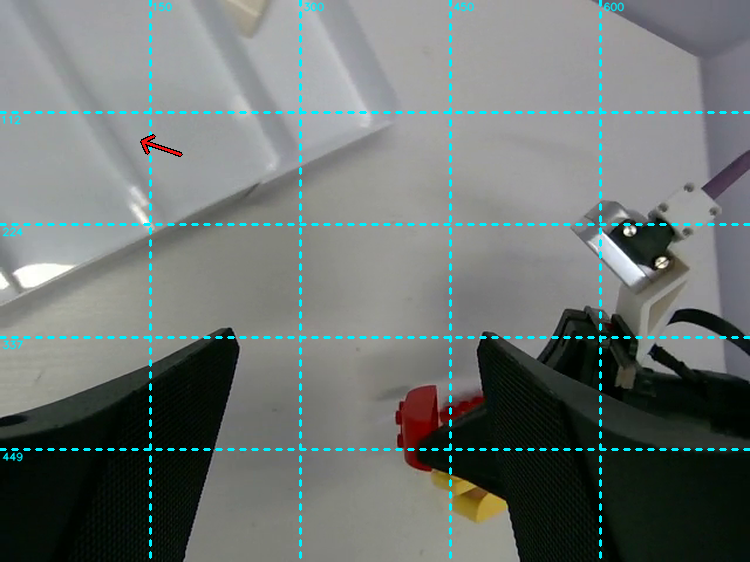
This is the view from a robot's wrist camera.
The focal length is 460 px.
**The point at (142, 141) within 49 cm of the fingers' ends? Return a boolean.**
True

